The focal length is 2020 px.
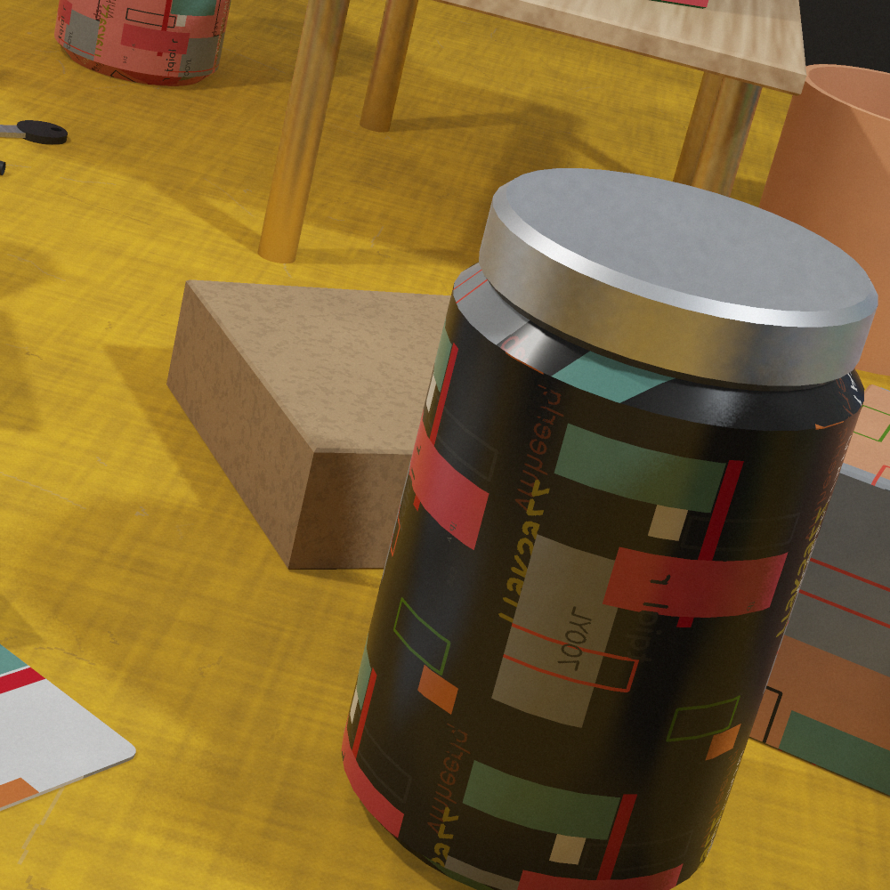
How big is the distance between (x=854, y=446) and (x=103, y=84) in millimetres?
463

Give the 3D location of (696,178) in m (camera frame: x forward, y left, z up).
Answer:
(0.650, -0.081, 0.086)

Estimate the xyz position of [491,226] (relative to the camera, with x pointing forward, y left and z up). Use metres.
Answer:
(0.360, -0.008, 0.039)

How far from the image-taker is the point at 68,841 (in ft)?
1.219

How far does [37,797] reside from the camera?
0.381 m

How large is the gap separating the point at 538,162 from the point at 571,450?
53.7 cm

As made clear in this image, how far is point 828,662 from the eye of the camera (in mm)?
449

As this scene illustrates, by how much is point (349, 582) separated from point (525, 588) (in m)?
0.136

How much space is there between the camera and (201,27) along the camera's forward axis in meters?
0.833

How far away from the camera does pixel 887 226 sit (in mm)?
695

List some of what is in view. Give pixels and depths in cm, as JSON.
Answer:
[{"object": "key", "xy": [36, 132], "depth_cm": 73.7}]

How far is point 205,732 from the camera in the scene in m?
0.414

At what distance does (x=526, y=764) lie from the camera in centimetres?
36.7

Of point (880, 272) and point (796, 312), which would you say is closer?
point (796, 312)

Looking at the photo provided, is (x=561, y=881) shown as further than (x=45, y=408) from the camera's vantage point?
No

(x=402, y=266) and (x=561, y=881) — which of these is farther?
(x=402, y=266)

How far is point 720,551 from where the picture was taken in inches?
13.83

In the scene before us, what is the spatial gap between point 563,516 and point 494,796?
58 millimetres
